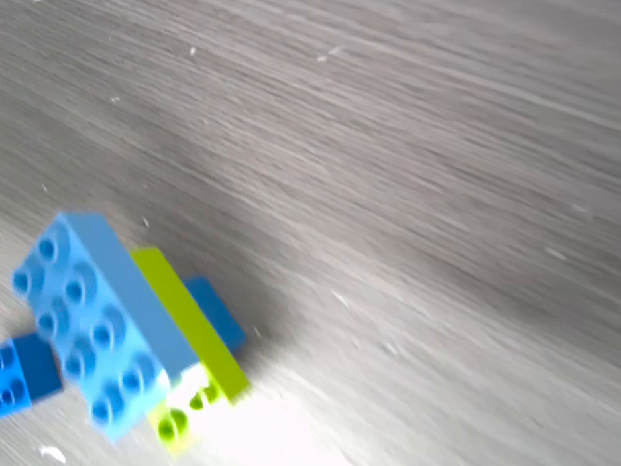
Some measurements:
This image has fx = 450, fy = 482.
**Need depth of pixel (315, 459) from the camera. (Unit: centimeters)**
Approximately 17.4 centimeters.

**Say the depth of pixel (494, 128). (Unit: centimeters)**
Approximately 15.6 centimeters.

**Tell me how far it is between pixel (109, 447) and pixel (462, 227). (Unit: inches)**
Approximately 7.3 inches.

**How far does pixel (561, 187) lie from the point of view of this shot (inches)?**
Approximately 5.9 inches.

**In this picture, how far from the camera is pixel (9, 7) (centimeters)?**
Approximately 21.7 centimeters.

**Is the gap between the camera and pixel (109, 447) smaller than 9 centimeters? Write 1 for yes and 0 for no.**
0

